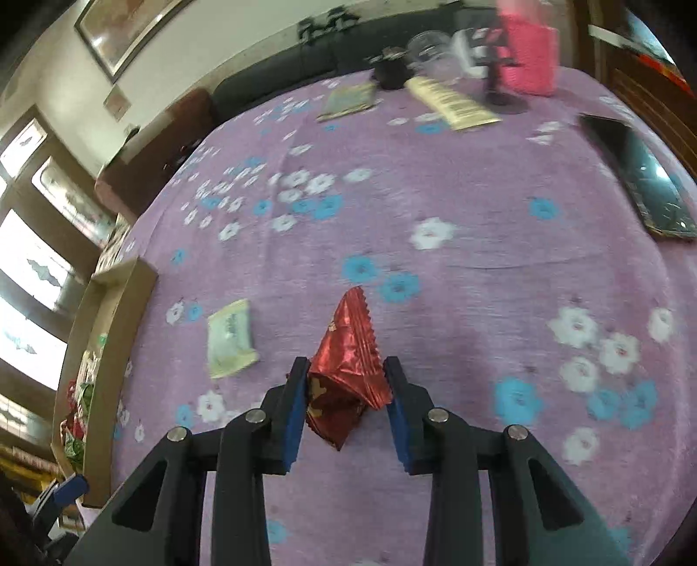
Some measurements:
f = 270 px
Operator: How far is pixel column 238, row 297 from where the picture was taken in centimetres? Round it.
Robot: 19 centimetres.
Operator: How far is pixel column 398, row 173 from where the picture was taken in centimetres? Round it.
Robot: 20 centimetres.
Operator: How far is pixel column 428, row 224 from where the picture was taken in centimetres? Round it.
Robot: 16 centimetres.
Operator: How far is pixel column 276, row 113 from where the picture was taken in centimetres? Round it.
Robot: 41 centimetres.
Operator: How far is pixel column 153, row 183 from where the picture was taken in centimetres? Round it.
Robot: 103 centimetres.
